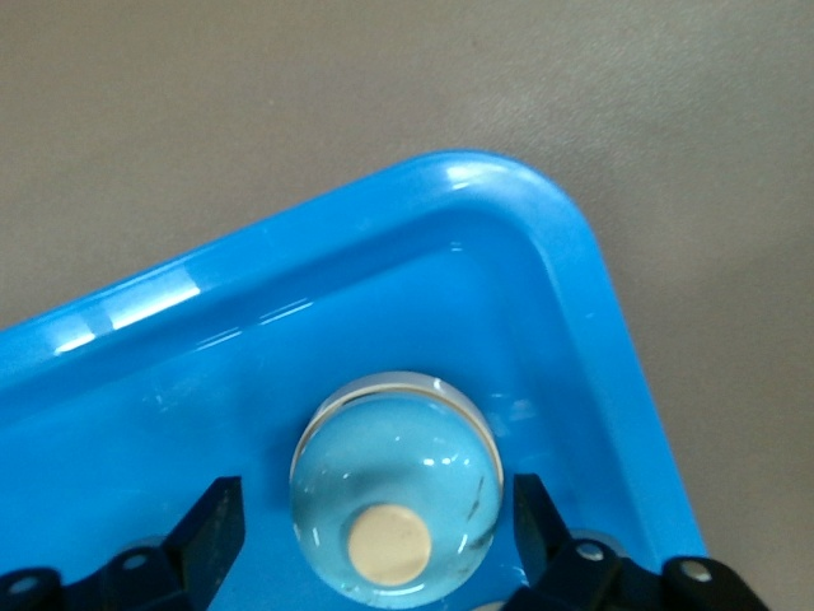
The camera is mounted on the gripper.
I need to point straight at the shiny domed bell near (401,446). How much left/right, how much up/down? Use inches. right by 0.3, then up by 1.1
